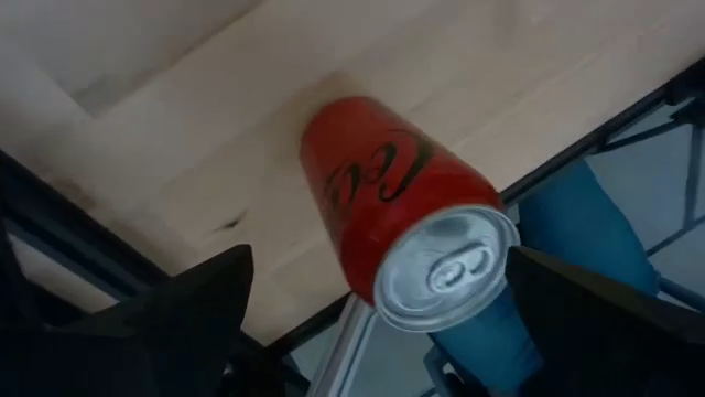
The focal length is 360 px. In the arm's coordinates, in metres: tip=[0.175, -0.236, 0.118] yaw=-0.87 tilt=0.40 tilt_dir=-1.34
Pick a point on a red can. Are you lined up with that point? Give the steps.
Red can: pixel (379, 193)
Spot straight below the gripper: (355, 217)
Error right in the picture ≈ 0.010 m
Error up in the picture ≈ 0.007 m
Picture right, in the arm's axes = (cos(yaw), sin(yaw)) = (cos(-0.87), sin(-0.87)) = (0.645, -0.764)
Picture up, in the arm's axes = (-sin(yaw), cos(yaw)) = (0.764, 0.645)
Move = error right * picture right + error up * picture up = 0.010 * (0.645, -0.764) + 0.007 * (0.764, 0.645) = (0.012, -0.003) m
Target = tip + move = (0.175, -0.236) + (0.012, -0.003) = (0.187, -0.239) m
Distance to move = sqrt(0.012^2 + (-0.003)^2) = 0.012 m
Lined up (within 0.02 m)? 0.012 < 0.02, so yes
